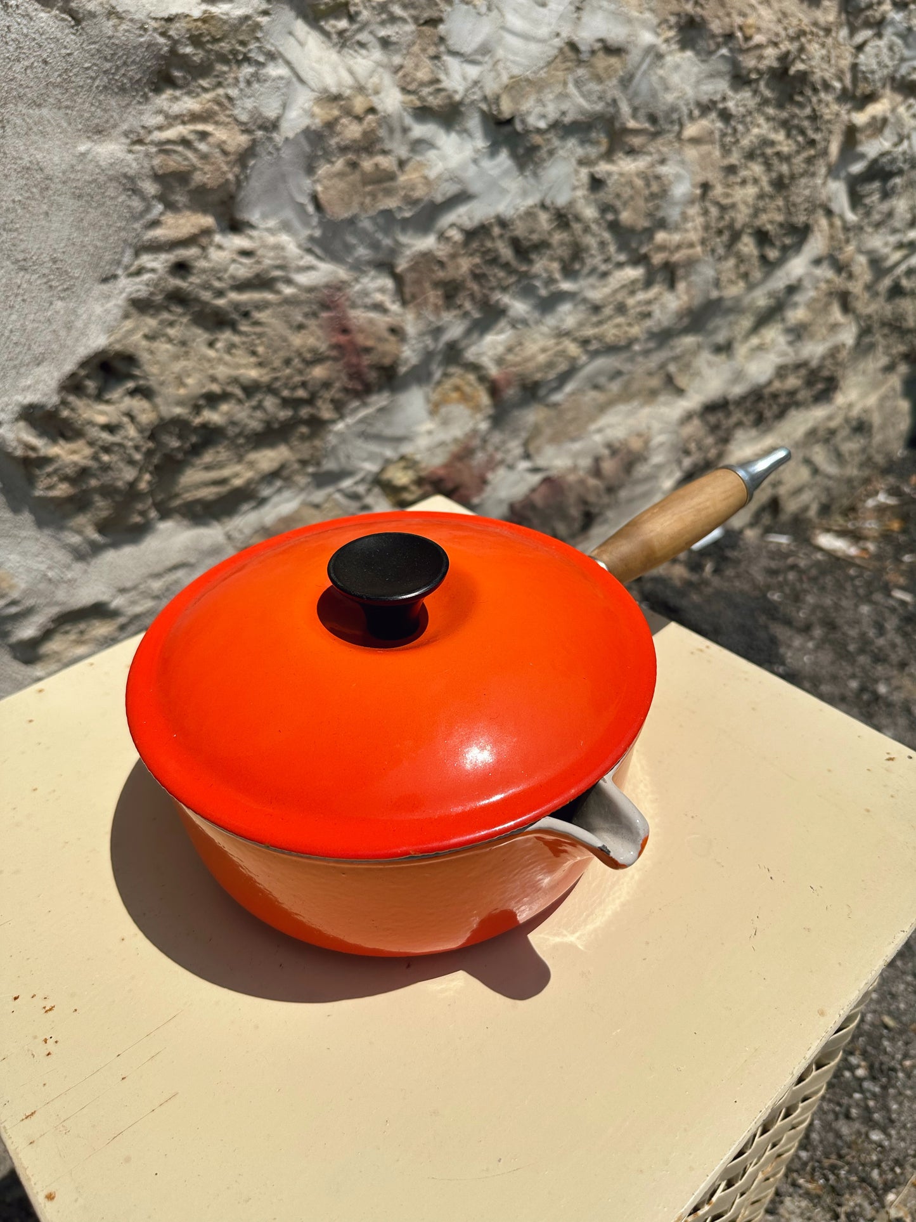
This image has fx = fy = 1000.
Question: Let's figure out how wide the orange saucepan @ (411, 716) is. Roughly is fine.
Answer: I'd put it at 17 cm.

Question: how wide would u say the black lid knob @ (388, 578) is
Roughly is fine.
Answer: 4 cm

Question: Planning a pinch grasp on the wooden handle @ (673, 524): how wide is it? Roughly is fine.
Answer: It's about 3 cm across.

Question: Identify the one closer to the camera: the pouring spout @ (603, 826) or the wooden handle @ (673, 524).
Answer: The pouring spout is nearer.

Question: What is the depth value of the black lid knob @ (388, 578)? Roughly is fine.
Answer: Roughly 38 cm from the viewpoint.

